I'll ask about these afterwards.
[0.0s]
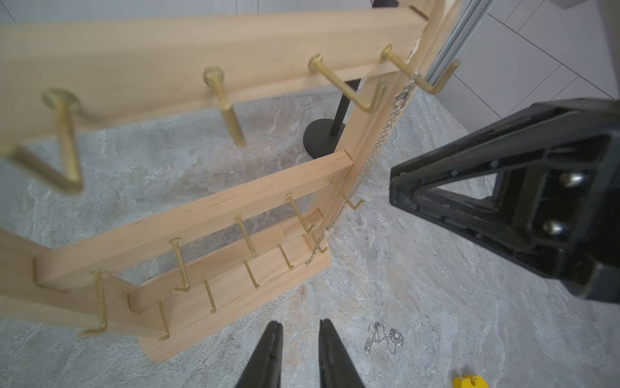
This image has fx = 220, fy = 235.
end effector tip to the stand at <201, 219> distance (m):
0.083
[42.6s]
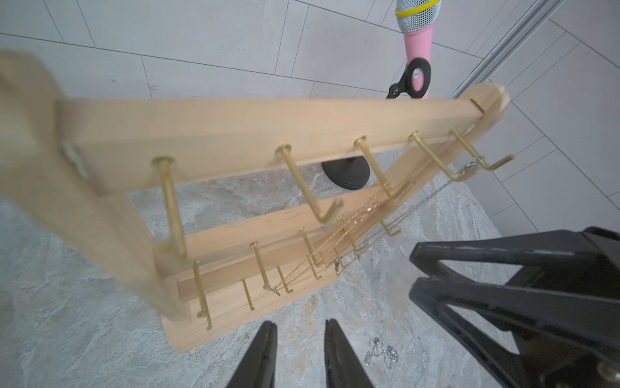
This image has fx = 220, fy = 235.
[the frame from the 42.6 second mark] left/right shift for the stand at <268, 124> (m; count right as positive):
-0.011
